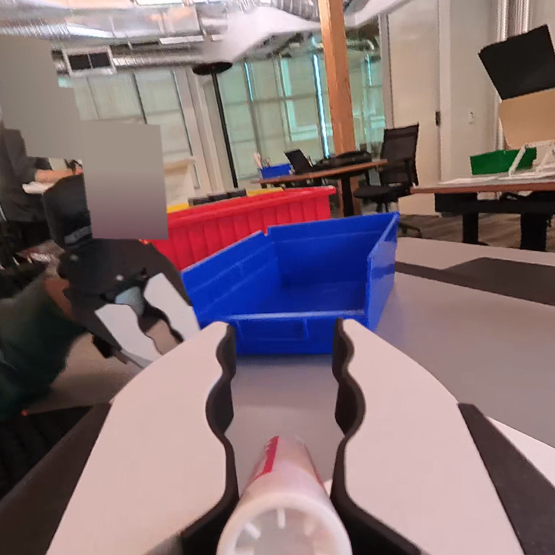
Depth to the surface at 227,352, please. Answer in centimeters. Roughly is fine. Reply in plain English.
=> The distance from the camera to the surface at 227,352 is 12 centimeters.
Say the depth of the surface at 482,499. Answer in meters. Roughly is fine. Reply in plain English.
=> Along the camera's viewing axis, the surface at 482,499 is 0.07 meters out.
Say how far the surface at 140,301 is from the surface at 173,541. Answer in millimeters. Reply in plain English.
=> The vector from the surface at 140,301 to the surface at 173,541 has a length of 366 millimeters.
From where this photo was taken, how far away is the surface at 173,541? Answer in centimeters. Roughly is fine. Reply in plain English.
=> The z-distance from the camera to the surface at 173,541 is 6 centimeters.
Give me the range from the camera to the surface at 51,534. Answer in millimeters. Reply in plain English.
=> The surface at 51,534 sits 61 millimeters from the camera.
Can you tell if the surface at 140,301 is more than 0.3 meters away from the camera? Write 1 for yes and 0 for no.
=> 1
